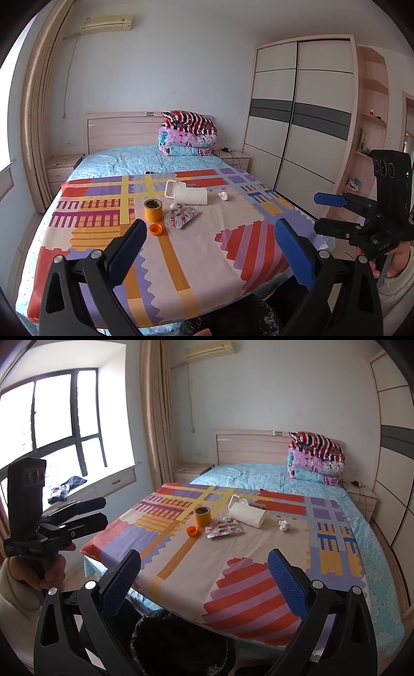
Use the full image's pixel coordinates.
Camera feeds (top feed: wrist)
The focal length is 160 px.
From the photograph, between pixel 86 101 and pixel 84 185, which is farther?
pixel 86 101

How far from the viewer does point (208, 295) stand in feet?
0.65

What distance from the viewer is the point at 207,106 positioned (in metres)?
1.92

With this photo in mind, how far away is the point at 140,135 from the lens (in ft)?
5.50

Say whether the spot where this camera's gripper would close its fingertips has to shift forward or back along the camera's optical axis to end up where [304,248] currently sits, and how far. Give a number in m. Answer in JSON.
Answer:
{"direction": "back", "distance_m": 0.063}

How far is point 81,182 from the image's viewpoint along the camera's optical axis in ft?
1.30

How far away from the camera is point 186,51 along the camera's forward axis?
1.52 metres

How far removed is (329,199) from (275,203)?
274 millimetres

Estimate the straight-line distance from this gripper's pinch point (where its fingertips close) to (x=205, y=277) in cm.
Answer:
16.2

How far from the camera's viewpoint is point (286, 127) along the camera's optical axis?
1.65 m

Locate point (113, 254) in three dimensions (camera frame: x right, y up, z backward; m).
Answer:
(-0.051, -0.041, -0.063)

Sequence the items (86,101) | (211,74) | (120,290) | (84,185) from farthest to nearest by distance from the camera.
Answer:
1. (211,74)
2. (86,101)
3. (84,185)
4. (120,290)

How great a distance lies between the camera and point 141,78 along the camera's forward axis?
1.43 metres

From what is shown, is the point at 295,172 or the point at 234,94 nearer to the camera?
the point at 295,172

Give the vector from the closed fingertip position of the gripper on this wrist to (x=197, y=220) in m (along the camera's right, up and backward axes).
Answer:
(-0.031, -0.070, -0.227)

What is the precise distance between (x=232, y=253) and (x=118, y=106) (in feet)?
5.99

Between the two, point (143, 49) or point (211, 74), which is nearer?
point (143, 49)

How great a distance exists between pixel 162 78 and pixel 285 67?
152.2cm

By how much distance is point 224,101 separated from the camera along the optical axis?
78.20 inches

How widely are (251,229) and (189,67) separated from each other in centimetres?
197.0

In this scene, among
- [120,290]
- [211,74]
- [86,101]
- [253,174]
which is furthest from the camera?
[253,174]

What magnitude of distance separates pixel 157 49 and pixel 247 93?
139.2 cm

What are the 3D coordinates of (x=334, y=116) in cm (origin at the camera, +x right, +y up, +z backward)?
(119.0, 56.3, -110.9)

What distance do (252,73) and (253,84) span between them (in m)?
0.20

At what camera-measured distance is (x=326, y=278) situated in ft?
0.14

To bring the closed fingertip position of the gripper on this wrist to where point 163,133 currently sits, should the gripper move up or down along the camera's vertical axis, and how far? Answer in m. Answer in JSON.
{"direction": "up", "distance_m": 0.476}

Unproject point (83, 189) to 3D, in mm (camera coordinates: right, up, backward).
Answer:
(-389, -44, -368)
